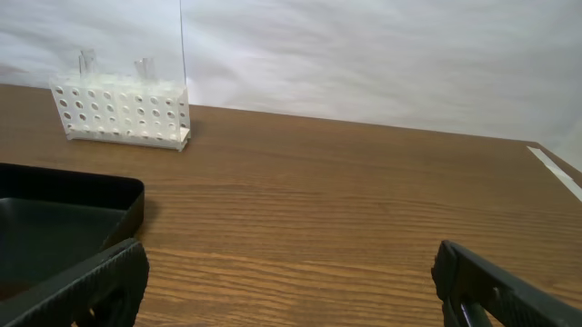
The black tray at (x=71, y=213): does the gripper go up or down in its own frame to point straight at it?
down
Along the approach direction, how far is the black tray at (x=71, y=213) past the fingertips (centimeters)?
18.9
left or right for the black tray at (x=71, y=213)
left
